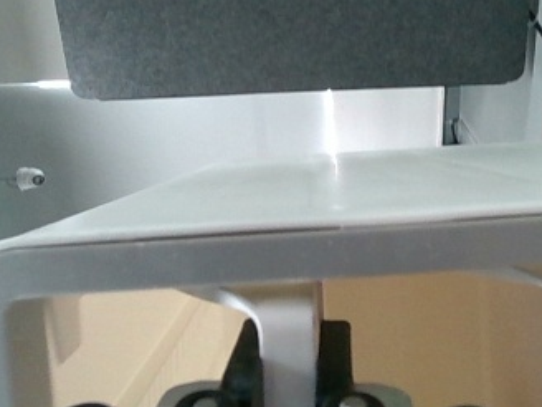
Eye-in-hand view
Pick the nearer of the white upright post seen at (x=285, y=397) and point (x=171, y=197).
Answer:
The white upright post seen at (x=285, y=397).
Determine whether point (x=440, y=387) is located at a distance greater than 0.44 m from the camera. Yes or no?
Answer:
No.
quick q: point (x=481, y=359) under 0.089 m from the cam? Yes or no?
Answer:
No.
